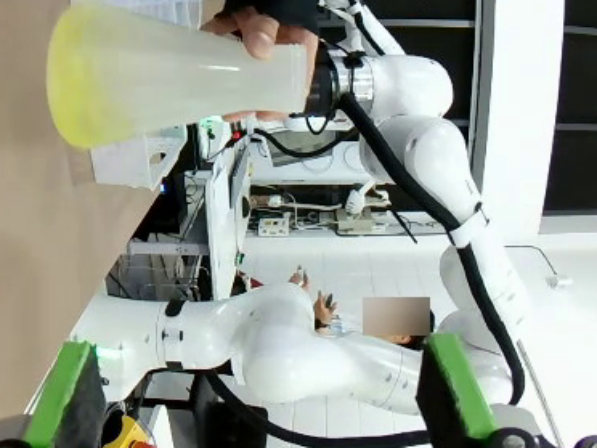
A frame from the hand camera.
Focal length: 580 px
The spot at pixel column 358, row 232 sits 202.1 inches from the camera.
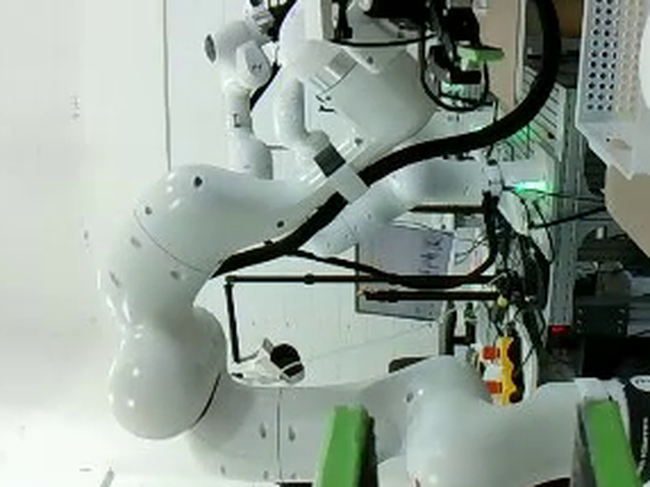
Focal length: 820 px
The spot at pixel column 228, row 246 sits 33.4 inches from the camera.
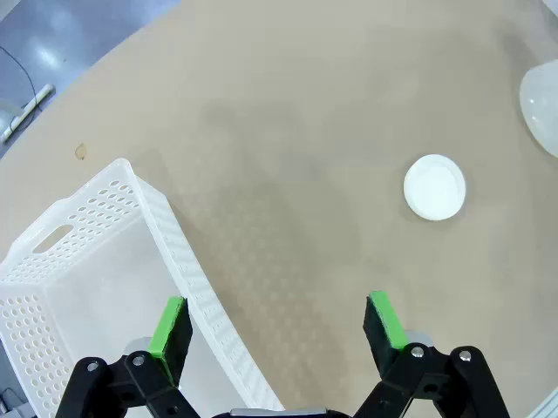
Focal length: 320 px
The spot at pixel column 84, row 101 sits 11.5 inches from the camera.
